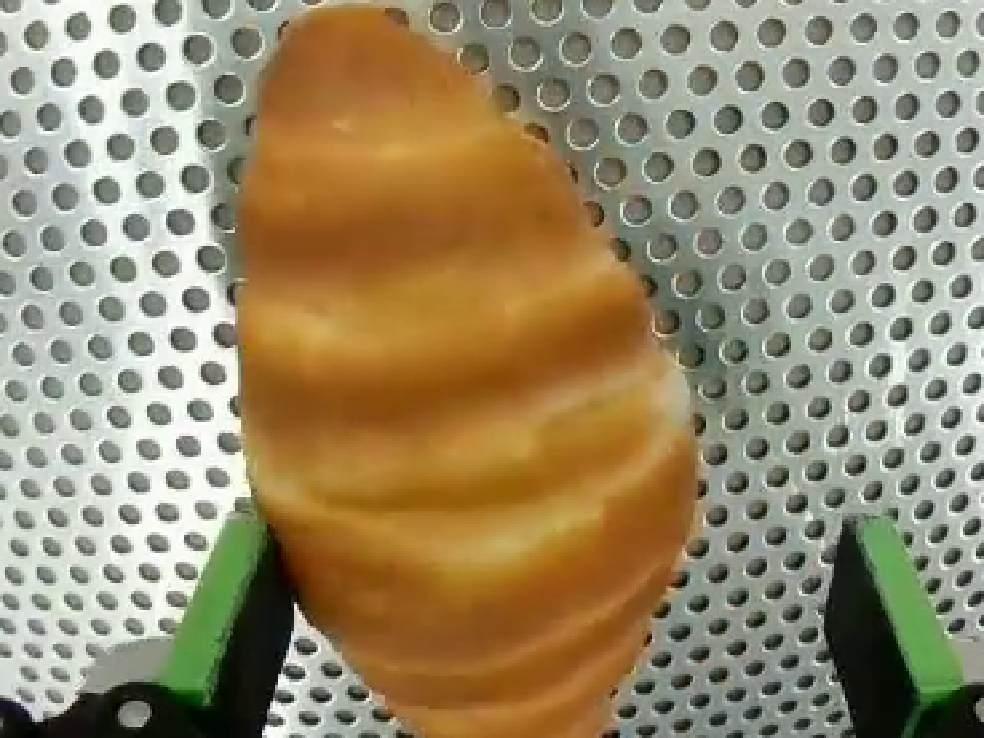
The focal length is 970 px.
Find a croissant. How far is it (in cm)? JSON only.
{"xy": [469, 426], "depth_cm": 12.2}
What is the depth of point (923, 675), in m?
0.094
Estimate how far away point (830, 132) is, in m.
0.158
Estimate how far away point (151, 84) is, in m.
0.146
